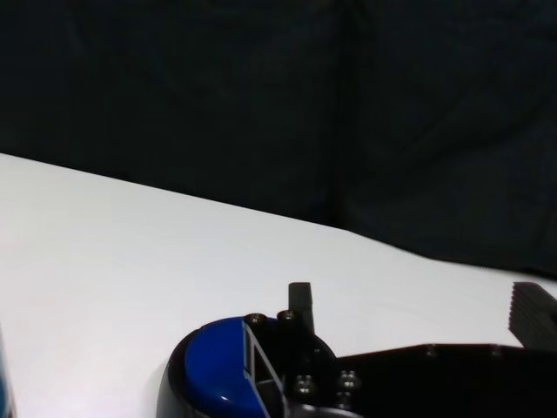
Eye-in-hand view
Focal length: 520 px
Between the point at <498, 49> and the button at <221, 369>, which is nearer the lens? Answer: button at <221, 369>
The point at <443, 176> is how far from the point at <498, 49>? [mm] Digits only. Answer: 97
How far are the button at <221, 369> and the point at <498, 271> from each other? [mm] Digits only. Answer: 273
